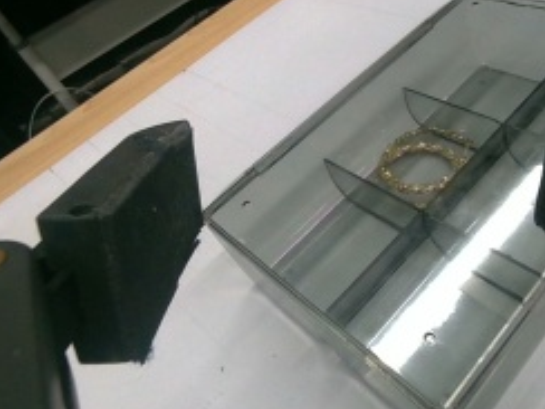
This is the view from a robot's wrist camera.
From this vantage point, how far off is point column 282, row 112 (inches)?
12.2 in

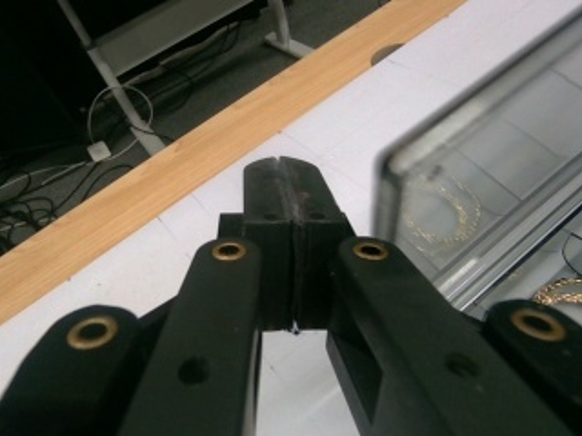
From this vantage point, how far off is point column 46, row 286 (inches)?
11.8 in

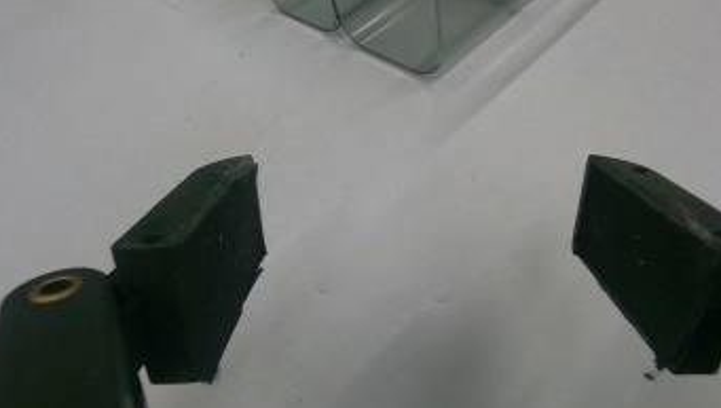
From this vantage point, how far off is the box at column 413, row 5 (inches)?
6.6 in

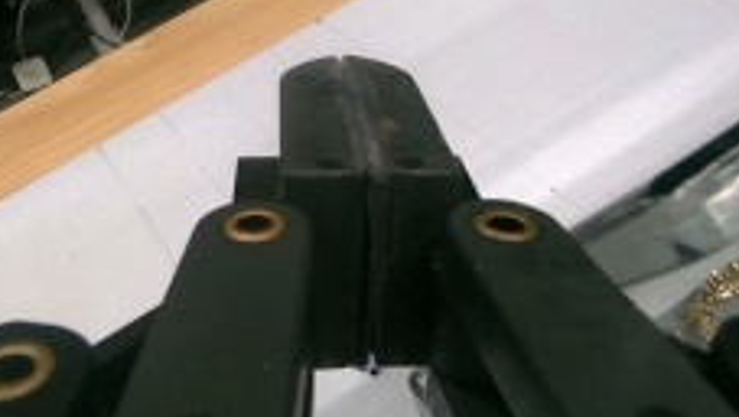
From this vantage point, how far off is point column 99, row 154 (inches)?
11.9 in

